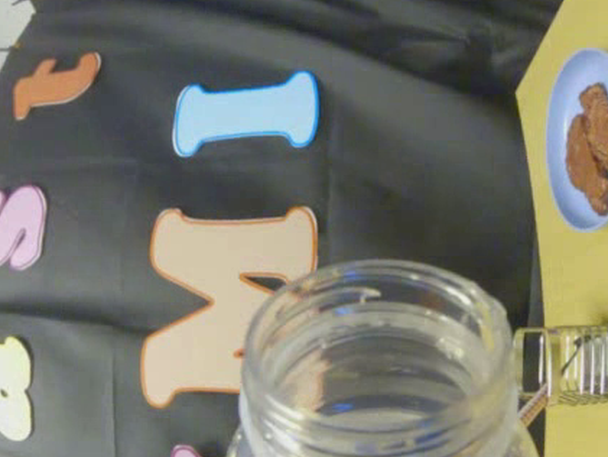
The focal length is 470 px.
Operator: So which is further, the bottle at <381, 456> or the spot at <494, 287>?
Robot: The spot at <494, 287>
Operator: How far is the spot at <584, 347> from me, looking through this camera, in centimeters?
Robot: About 33.0 cm
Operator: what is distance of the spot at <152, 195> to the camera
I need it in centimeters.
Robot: About 88.2 cm
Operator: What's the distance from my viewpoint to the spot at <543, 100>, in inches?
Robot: About 23.1 in
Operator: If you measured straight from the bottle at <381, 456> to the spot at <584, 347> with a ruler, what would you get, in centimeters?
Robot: About 34.1 cm
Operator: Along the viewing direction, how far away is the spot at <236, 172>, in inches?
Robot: About 33.6 in
